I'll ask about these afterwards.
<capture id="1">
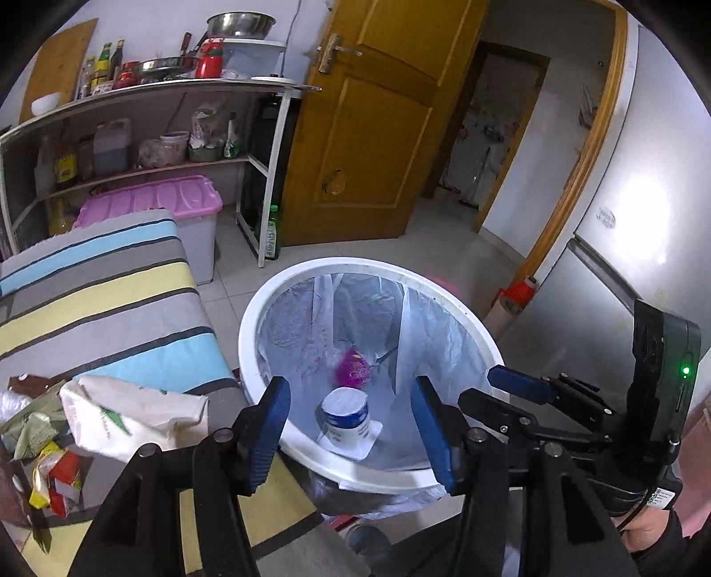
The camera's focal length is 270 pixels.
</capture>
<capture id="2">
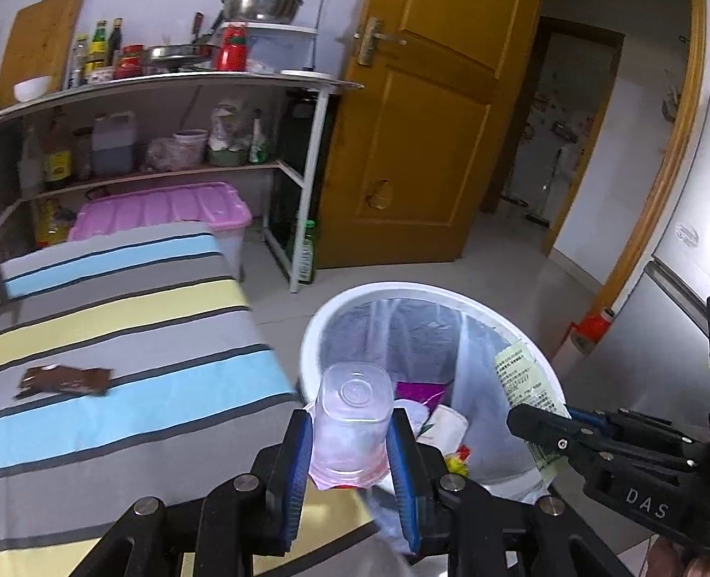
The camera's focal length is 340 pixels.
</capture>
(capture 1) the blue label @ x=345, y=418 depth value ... 26.0 cm
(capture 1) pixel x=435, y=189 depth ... 266.1 cm
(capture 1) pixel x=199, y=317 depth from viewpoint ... 19.6 cm
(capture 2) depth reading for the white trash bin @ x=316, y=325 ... 27.4 cm
